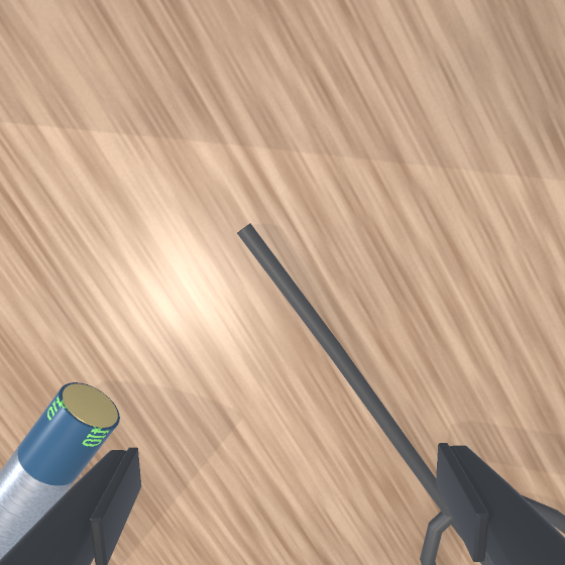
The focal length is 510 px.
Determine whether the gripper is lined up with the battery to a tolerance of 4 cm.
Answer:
No
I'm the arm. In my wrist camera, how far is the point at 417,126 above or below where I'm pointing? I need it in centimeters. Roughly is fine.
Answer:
7 cm up
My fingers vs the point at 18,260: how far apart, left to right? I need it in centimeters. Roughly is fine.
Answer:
7 cm left
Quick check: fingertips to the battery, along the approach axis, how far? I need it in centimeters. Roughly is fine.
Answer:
2 cm
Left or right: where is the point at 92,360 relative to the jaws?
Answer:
Left
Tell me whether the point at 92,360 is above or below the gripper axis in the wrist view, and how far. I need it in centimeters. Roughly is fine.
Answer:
1 cm up
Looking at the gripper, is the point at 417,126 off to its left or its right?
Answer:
Right
